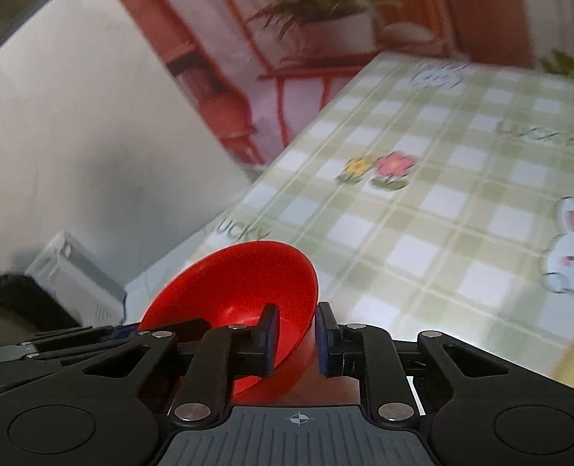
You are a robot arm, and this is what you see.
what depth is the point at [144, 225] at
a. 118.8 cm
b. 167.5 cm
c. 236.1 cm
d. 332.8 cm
a

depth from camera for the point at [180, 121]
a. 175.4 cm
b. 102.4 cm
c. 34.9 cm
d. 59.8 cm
b

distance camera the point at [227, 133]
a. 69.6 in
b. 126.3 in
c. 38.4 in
c

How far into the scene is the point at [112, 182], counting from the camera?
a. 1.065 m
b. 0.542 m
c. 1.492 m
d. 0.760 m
a

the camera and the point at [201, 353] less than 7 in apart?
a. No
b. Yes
b

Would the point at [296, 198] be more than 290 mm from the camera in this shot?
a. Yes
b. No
a

